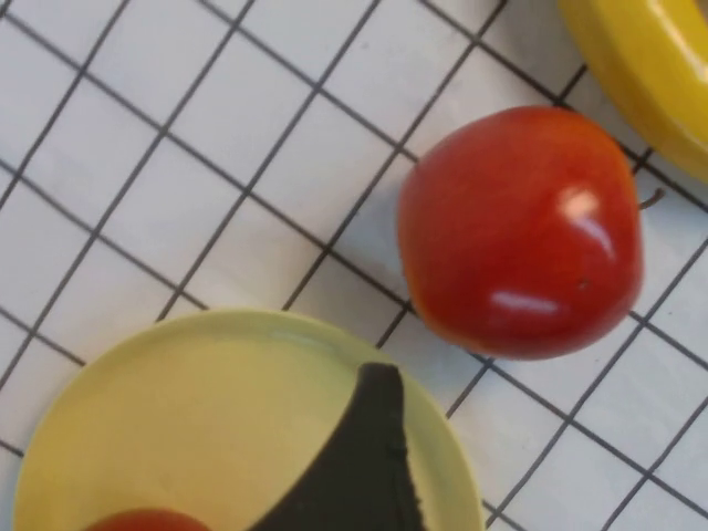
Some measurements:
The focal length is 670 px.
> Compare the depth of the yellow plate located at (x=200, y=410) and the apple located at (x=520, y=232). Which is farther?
the yellow plate
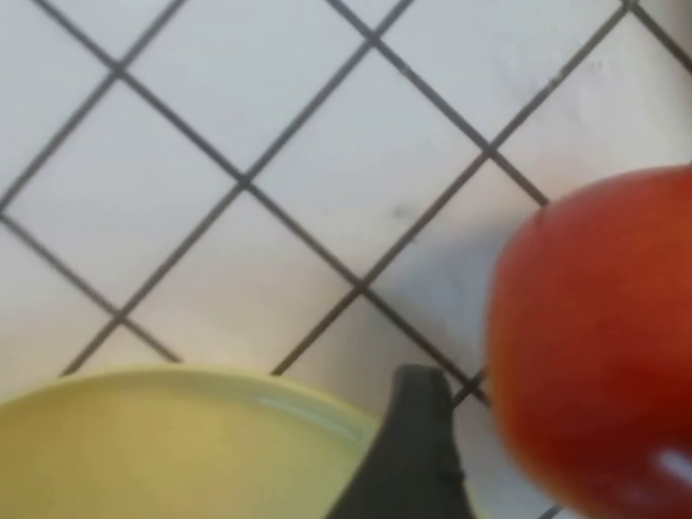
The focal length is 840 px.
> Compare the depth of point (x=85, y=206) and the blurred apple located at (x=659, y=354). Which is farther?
point (x=85, y=206)
